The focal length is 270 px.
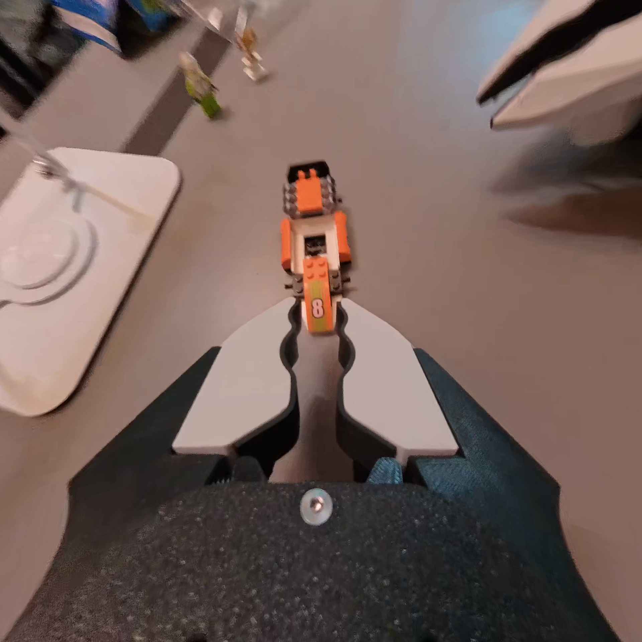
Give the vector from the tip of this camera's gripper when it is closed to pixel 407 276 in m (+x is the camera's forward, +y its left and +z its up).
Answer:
(0.039, -0.060, 0.021)

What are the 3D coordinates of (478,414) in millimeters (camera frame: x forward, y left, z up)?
(72, -42, -25)

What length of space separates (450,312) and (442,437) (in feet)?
0.402

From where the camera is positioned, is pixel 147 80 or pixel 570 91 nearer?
pixel 570 91

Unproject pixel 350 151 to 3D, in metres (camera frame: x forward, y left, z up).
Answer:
(0.221, -0.025, 0.139)

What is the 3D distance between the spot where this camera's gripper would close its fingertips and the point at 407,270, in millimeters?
77

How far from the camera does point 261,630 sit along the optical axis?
1.43 inches

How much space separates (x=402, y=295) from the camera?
179 millimetres

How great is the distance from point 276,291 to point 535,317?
6.50 inches

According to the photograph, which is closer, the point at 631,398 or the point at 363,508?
the point at 363,508

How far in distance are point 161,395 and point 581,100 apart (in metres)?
0.204

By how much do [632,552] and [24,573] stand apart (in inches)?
12.64

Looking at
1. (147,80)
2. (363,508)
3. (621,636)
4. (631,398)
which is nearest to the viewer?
(363,508)

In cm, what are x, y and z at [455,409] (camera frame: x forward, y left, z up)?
(7.3, -3.6, -2.4)

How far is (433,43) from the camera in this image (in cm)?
24.7

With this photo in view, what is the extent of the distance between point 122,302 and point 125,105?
0.228 metres

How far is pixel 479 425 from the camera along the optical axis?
0.069 m

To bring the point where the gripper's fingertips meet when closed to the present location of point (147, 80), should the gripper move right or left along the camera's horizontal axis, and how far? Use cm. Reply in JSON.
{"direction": "left", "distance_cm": 18.4}

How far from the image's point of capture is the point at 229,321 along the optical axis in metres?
0.190

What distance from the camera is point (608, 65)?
0.111m

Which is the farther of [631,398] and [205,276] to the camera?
[205,276]

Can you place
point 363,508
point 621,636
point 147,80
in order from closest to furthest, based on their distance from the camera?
point 363,508
point 621,636
point 147,80

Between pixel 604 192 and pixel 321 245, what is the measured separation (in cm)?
19.3

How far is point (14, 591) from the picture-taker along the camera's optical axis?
0.155 meters

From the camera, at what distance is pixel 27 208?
0.244 meters

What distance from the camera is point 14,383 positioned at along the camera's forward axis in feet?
0.632

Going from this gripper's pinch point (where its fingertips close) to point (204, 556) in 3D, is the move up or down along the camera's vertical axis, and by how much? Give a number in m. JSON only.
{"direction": "down", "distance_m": 0.047}
